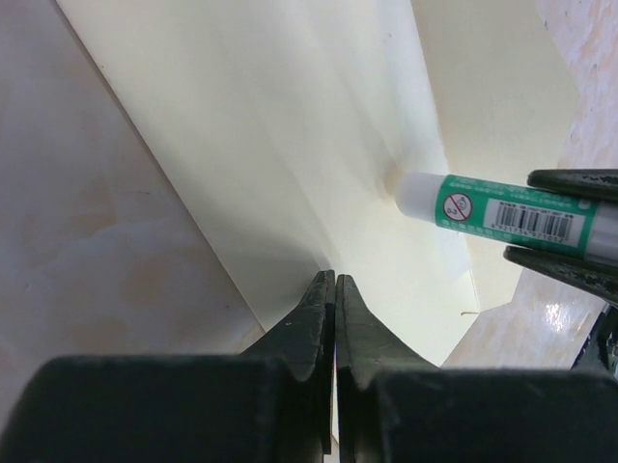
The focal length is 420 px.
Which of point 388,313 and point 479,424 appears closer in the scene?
point 479,424

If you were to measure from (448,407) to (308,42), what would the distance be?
12.3 cm

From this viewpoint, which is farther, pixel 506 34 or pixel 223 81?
pixel 506 34

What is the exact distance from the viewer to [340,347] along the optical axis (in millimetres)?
84

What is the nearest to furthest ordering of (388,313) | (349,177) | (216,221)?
(216,221) < (349,177) < (388,313)

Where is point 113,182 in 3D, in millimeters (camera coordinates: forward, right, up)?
(105, -48, 12)

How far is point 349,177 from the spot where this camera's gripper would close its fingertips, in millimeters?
39

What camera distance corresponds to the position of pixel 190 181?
0.116 metres

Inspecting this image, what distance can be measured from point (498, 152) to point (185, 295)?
6.52 inches

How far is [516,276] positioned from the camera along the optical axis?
251 millimetres

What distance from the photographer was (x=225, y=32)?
0.374 feet

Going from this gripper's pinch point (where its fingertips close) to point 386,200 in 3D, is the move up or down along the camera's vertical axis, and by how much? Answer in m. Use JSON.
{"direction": "up", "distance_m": 0.032}

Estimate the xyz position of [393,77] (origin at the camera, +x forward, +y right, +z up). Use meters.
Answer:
(0.155, 0.032, 0.058)

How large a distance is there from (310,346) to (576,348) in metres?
0.385

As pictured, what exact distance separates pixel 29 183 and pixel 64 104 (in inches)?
0.75

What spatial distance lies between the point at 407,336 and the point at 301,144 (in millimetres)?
108

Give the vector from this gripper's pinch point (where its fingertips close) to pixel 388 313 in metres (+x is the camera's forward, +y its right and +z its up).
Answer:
(0.032, 0.026, -0.016)

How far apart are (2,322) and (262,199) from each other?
0.071m

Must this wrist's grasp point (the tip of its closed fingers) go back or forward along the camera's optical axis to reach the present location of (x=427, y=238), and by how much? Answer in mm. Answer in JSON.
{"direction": "forward", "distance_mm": 37}

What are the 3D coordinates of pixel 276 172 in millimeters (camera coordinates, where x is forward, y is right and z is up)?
(132, -10, 19)

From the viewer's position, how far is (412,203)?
0.494 ft

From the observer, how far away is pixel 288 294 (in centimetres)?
14.5

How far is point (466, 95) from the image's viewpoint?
0.181 m

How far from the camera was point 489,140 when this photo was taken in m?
0.198

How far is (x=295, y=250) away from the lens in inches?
5.63

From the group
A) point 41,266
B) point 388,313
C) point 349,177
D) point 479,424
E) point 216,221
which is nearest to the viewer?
point 479,424

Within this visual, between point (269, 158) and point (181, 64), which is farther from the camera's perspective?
point (269, 158)
